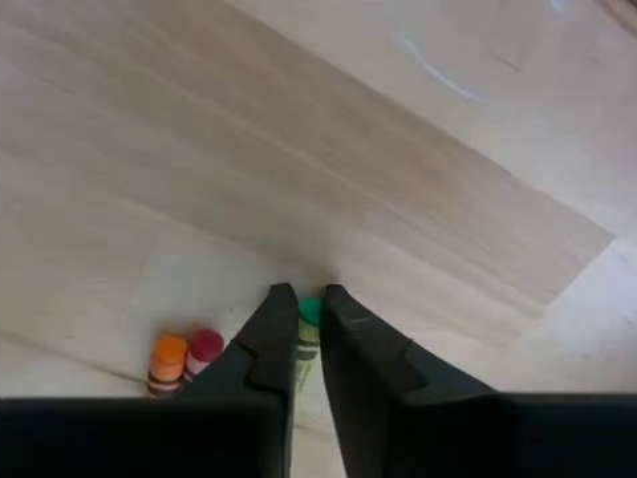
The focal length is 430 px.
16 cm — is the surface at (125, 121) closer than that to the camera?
Yep.
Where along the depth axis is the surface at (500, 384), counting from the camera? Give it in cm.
13.6 cm.
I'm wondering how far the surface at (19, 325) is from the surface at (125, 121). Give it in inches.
2.3 in.
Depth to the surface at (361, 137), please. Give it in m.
0.090 m.
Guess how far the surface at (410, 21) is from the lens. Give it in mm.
81 mm.
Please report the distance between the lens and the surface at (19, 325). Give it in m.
0.097 m.
